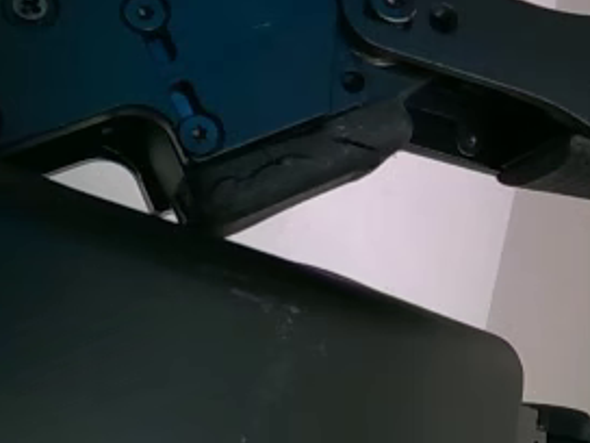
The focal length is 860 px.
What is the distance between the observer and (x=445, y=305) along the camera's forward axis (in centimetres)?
60.9

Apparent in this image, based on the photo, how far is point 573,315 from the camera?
81.6cm

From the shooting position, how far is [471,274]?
650mm

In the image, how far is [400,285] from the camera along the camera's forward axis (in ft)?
1.746

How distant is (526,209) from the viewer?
85.9 centimetres

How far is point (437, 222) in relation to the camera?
0.575 meters

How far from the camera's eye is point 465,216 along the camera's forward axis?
62.3 centimetres
